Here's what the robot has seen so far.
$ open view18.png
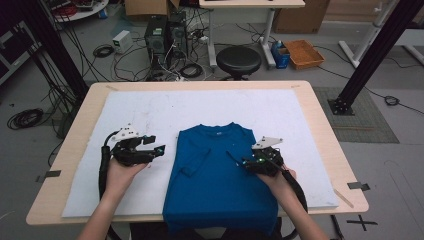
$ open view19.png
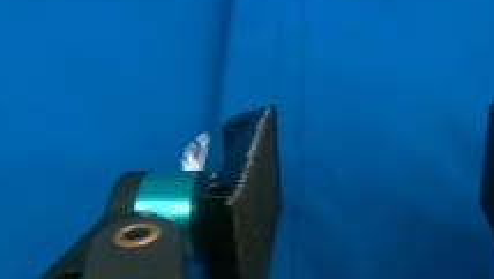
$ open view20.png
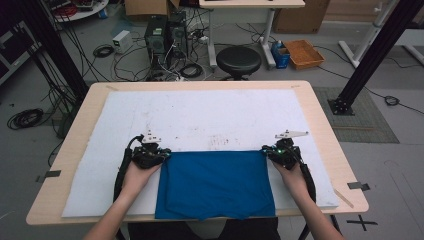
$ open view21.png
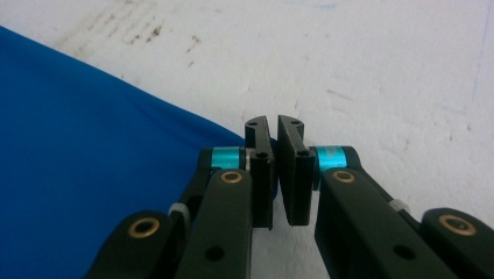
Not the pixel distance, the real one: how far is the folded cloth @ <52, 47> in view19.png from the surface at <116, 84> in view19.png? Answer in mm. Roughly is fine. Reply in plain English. roughly 26 mm
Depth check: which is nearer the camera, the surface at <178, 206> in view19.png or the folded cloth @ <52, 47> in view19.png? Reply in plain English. It looks like the surface at <178, 206> in view19.png is nearer.
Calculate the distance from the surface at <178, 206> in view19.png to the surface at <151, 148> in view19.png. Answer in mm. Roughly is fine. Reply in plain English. I get 54 mm.
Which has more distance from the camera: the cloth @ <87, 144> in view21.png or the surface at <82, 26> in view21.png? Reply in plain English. The surface at <82, 26> in view21.png.
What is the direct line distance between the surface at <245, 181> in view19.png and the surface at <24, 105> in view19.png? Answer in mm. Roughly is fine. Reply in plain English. Somewhere around 96 mm.
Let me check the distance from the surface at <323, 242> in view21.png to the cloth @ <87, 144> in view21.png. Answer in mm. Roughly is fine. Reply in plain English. Close to 126 mm.
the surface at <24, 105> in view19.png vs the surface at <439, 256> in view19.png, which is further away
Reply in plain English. The surface at <24, 105> in view19.png is the farther one.
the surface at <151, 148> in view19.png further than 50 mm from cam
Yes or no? yes
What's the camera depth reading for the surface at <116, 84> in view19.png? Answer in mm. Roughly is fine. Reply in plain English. That's 145 mm.
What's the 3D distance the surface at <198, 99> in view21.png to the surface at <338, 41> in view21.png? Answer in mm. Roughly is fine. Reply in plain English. About 91 mm.
